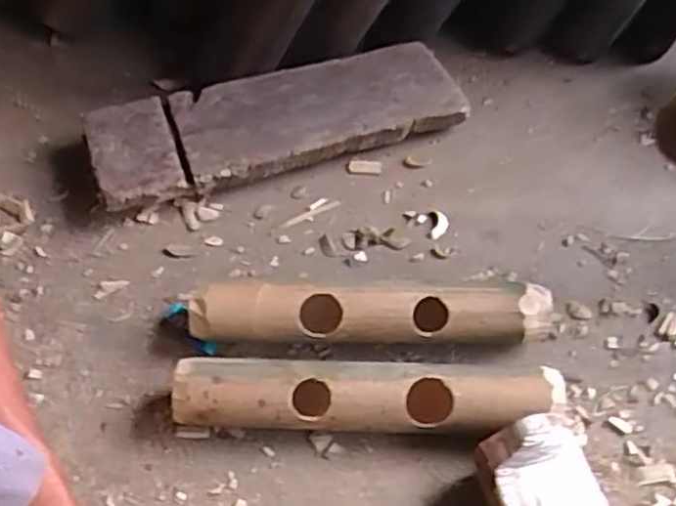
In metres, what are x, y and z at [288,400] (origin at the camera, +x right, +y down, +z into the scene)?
(-0.034, 0.101, 0.490)

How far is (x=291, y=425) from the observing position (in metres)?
0.493

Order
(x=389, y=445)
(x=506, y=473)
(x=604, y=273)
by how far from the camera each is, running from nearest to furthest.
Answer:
(x=506, y=473) → (x=389, y=445) → (x=604, y=273)

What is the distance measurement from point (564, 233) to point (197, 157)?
0.328 metres

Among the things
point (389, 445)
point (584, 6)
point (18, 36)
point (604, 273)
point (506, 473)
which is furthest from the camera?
point (18, 36)

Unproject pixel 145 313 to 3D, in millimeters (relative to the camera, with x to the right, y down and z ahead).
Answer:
(-154, 48, 574)

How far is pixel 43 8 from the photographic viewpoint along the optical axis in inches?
30.72

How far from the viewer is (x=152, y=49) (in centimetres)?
76.8

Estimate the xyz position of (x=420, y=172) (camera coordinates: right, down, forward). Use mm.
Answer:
(77, -76, 667)

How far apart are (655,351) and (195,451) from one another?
14.26 inches

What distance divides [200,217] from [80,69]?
9.32 inches

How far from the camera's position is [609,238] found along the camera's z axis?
0.621m

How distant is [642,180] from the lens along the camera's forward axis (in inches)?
25.87

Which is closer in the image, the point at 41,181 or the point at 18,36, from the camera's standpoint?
the point at 41,181

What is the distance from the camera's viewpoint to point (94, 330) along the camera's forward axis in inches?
22.14

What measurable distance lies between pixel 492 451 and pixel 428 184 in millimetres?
279

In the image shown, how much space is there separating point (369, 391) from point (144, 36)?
0.491 metres

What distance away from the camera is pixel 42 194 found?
642 millimetres

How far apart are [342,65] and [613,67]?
28.8 centimetres

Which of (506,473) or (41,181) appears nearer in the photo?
(506,473)

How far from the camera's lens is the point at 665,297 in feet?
1.927

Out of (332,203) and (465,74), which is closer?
(332,203)

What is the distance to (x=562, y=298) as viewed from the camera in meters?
0.588
